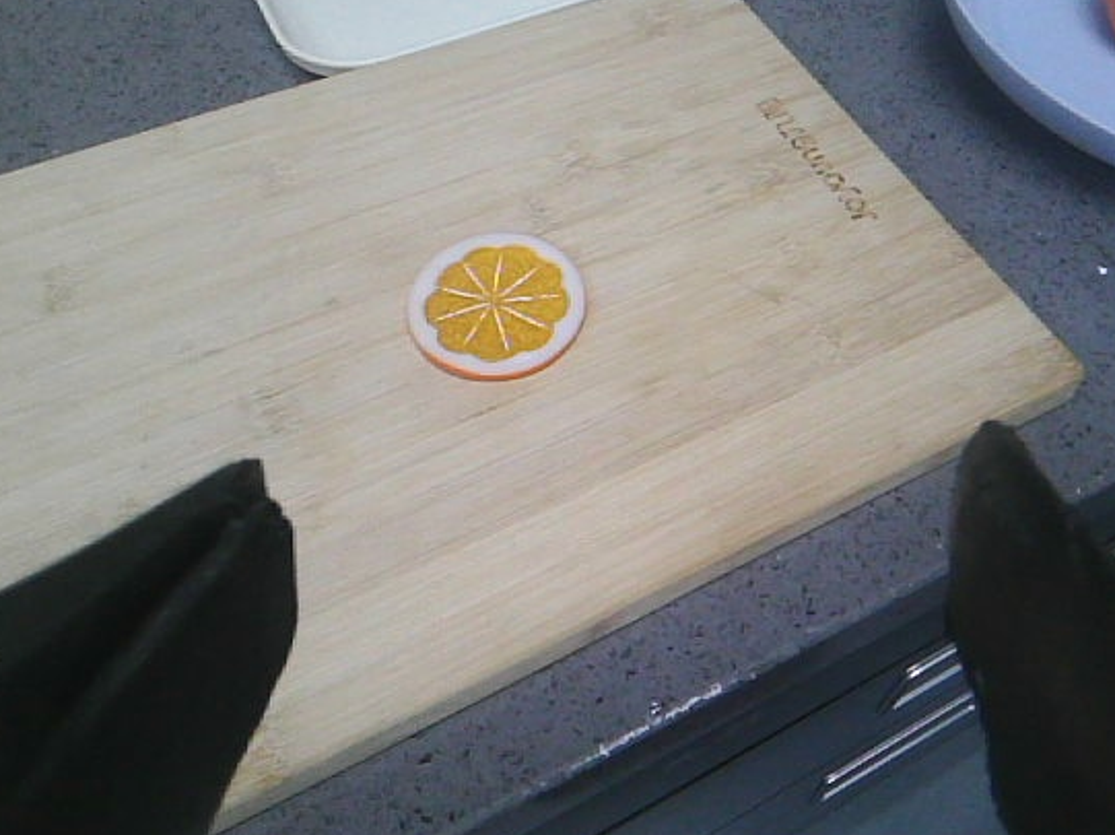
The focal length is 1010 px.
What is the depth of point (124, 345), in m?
0.316
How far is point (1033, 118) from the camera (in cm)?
39.2
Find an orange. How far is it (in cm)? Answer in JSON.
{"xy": [495, 306], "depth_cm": 32.7}
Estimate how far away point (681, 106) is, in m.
0.392
